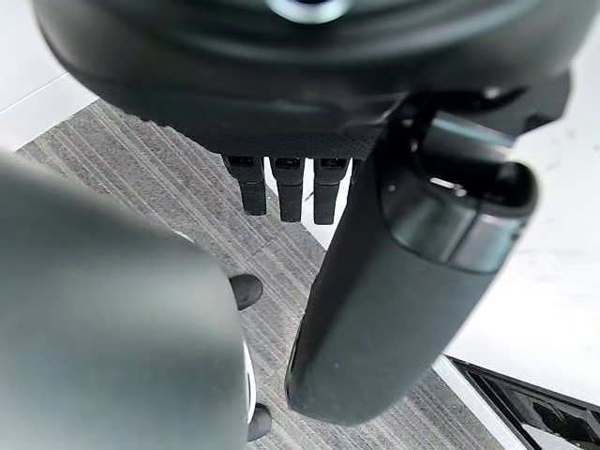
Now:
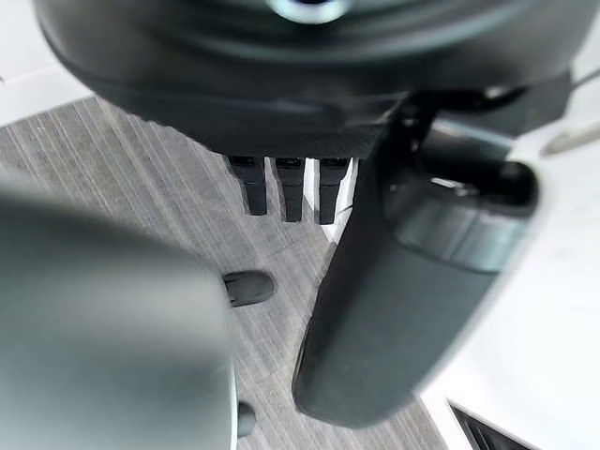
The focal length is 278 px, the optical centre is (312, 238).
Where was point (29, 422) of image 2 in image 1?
out of view
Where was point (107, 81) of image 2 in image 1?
on the gripper
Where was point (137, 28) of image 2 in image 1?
on the gripper
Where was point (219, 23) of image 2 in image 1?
on the gripper
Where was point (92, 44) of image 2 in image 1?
on the gripper
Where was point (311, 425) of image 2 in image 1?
hidden
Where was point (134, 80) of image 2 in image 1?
on the gripper
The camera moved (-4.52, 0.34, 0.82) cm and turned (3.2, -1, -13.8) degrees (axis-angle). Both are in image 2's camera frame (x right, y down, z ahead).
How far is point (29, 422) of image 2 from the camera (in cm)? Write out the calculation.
Same point in image 1: out of view, so can't triangulate
Depth by eye ≈ 4.8 cm
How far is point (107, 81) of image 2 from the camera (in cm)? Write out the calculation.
Same point in image 1: it moves with the camera, so can't triangulate
Depth by eye ≈ 5.2 cm
